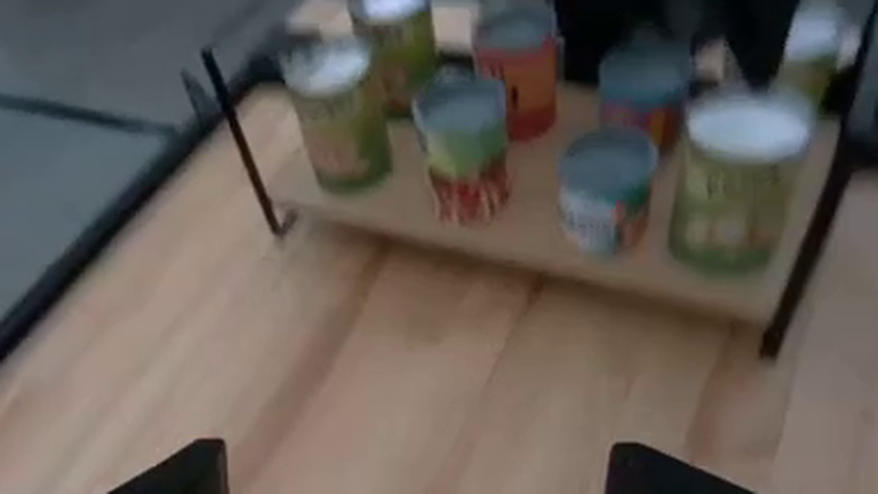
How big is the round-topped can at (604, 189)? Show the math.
Physical size ≈ 8.6 cm
Edge pixels: (593, 254), (615, 127)
Size in the image = √((615 - 593)² + (254 - 127)²) = 129 px
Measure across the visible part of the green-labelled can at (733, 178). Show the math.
Physical size ≈ 6.4 cm
Edge pixels: (680, 171), (792, 187)
Size in the image = √((792 - 680)² + (187 - 171)²) = 113 px
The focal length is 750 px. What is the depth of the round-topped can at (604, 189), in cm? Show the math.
Distance = focal length · physical size / size in the image = 750 · 8.6 / 129 = 50.0 cm
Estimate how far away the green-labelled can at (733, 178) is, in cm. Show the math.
Distance = focal length · physical size / size in the image = 750 · 6.4 / 113 = 42.5 cm
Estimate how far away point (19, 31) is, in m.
3.26
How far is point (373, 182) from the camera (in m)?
0.60
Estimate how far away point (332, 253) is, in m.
0.63
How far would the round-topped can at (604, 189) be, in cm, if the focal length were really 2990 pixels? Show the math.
Distance = focal length · physical size / size in the image = 2990 · 8.6 / 129 = 199.3 cm
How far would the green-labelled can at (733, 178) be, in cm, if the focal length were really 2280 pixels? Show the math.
Distance = focal length · physical size / size in the image = 2280 · 6.4 / 113 = 129.1 cm
